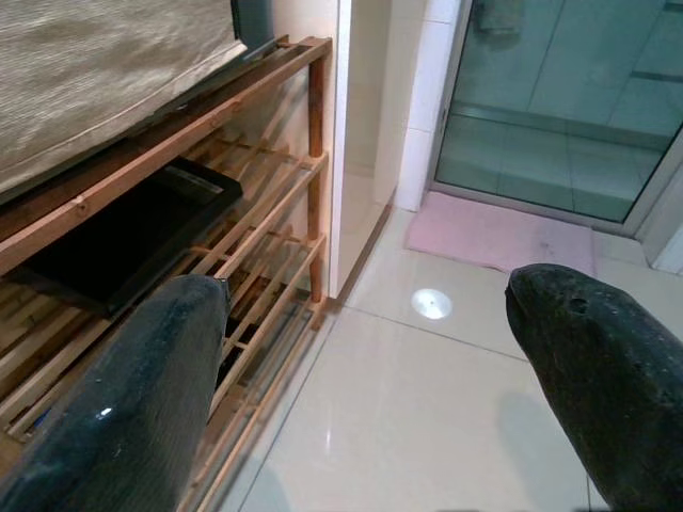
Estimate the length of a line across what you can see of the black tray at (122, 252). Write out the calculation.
Physical size ~ 25.3 cm
Edges: (58, 297), (230, 179)
Apparent size = sqrt((230 - 58)**2 + (297 - 179)**2) = 209 px
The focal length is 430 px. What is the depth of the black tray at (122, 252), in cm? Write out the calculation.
Depth = focal length * physical size / apparent size = 430 * 25.3 / 209 = 52.1 cm
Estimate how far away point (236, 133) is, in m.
0.77
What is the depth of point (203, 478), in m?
0.70
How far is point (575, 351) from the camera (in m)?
0.07
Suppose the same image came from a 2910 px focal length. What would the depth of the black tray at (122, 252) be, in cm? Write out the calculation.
Depth = focal length * physical size / apparent size = 2910 * 25.3 / 209 = 352.3 cm
